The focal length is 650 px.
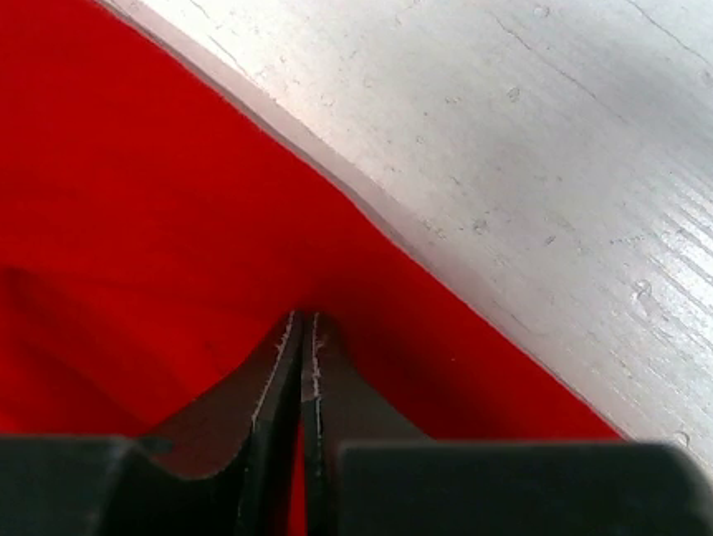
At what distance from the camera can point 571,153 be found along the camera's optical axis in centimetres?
12.7

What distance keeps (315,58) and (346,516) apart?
125 millimetres

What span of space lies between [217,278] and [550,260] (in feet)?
0.248

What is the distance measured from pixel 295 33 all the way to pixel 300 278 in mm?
55

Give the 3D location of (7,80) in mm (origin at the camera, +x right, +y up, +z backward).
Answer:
(-93, 50, -166)

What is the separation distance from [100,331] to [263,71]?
0.081m

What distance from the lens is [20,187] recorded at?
170 mm

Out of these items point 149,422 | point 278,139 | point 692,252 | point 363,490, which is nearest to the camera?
point 363,490

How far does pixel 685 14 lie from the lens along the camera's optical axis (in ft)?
0.383

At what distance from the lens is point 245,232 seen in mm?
149

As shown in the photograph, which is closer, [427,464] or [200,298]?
[427,464]

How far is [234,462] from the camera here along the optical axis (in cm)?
6.6

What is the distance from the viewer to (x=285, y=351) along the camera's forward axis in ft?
0.380

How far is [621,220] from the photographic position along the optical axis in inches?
4.94

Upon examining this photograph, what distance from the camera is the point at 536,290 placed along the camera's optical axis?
133 mm

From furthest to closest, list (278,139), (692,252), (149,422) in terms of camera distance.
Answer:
(149,422) → (278,139) → (692,252)

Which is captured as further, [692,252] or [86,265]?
[86,265]

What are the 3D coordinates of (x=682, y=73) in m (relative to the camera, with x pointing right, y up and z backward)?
(0.059, 0.035, -0.118)

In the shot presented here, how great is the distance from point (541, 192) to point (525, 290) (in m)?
0.020

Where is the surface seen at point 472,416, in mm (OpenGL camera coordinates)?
(25, -32, -140)

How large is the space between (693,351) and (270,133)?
0.099 m

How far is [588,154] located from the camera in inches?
4.95

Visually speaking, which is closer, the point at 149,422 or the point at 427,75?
the point at 427,75
